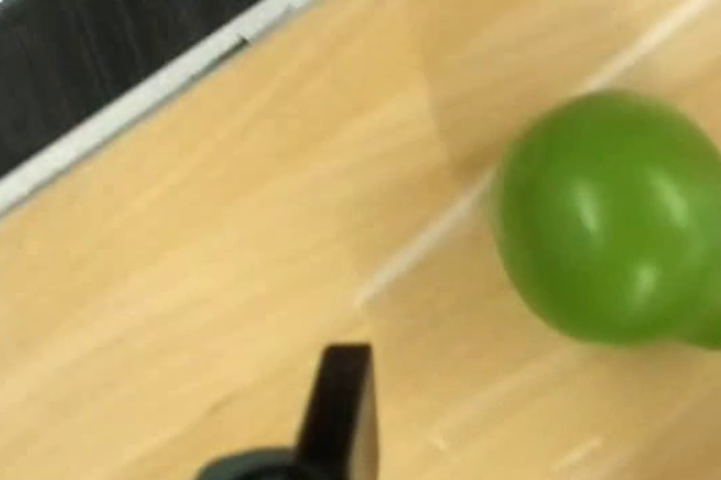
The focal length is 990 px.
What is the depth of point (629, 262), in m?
0.231
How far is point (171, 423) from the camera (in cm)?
29.5
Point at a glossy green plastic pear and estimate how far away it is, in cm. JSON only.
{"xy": [617, 217], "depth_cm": 22.9}
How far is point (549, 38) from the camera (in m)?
0.289
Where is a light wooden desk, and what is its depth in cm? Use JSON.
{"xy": [247, 254], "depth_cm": 28.8}
